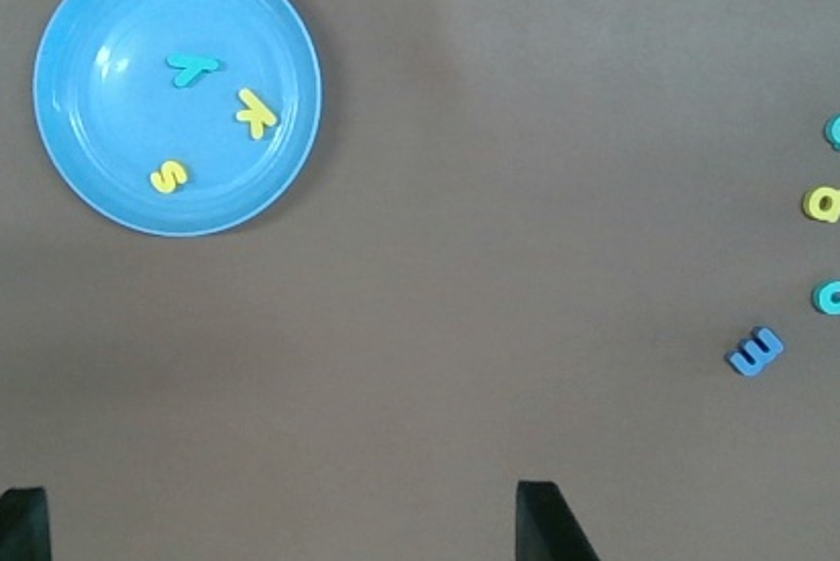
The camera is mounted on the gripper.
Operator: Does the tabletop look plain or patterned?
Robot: Plain, with no pattern
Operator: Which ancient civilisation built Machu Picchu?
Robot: Machu Picchu was built by the Inca.
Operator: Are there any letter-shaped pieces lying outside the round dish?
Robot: Yes, several letter-shaped pieces are lying outside it.
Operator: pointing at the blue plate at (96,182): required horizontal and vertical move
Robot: To aim the arm at the blue plate at (96,182), jog it 162 millimetres to the left and 40 millimetres up.
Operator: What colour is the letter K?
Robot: Yellow
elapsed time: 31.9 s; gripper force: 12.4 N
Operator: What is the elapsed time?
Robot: The elapsed time is 31.9 s.
